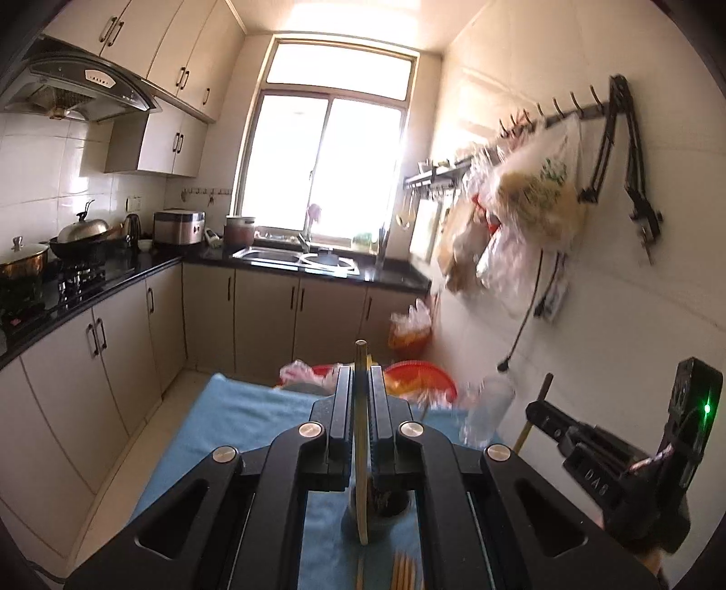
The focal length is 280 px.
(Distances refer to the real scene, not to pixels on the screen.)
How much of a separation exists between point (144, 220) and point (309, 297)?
140.1cm

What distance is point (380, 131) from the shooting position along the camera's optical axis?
1.828 metres

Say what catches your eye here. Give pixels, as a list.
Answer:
- dark utensil cup (379, 506)
- blurred glass mug (488, 409)
- chopstick (361, 454)

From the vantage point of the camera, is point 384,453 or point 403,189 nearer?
point 384,453

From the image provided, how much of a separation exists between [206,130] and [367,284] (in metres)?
1.704

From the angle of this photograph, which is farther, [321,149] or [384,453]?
[321,149]

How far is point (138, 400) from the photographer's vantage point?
3.275ft

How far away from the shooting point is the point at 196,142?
4.909 ft

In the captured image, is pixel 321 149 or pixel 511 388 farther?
pixel 321 149

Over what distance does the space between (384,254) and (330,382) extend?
1.159 m

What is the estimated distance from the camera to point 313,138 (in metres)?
1.819

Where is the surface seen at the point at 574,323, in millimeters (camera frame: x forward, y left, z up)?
(525, -511, -50)

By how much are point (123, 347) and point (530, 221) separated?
151.6cm

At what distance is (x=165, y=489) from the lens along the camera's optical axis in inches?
11.23

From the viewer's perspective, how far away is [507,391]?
1.722 ft

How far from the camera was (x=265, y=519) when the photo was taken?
45 mm

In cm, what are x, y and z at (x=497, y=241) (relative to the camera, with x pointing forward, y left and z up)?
(69.3, -37.6, 16.9)

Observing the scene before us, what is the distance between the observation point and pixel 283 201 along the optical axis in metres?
1.967
